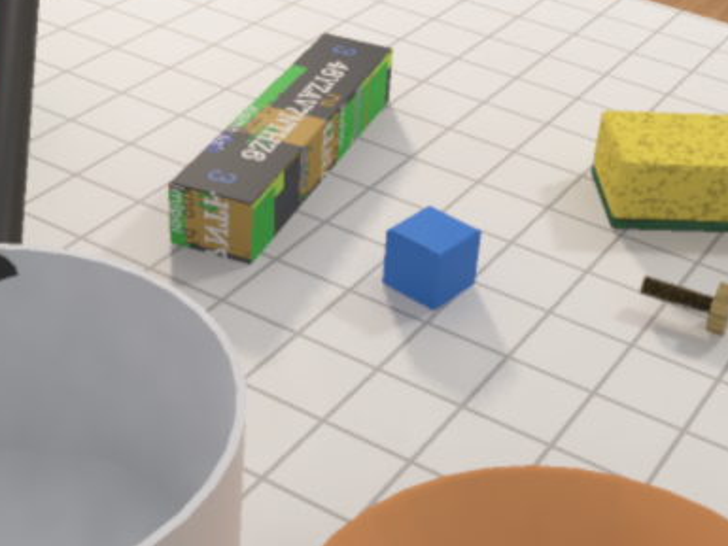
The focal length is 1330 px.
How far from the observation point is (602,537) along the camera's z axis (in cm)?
48.6

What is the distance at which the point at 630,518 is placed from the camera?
488 millimetres

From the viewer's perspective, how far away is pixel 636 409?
0.57m

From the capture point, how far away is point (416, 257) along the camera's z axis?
0.61m

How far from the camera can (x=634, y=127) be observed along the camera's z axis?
2.280 feet

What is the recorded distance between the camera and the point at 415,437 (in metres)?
0.54

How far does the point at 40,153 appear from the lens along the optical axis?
711 mm

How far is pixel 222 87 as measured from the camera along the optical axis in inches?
30.98

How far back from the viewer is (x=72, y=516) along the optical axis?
49.1 cm

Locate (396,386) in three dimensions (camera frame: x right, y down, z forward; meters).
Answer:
(0.014, 0.049, 0.570)
